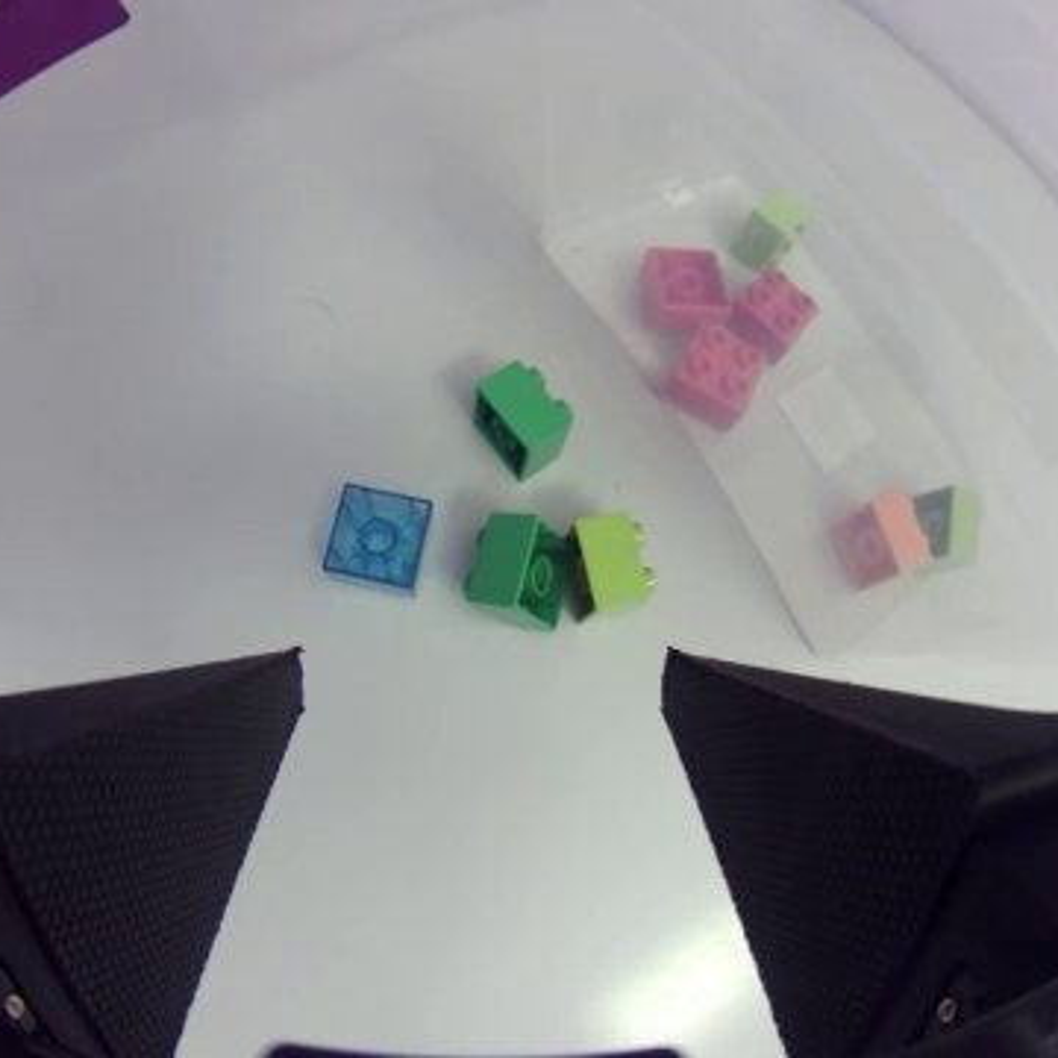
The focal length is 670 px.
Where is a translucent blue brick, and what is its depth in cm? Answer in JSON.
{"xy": [377, 542], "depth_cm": 22.6}
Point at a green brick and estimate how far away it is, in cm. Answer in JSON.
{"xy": [521, 415], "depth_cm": 23.0}
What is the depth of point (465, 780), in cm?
22.0
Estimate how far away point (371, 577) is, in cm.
21.9
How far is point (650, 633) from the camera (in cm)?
24.0
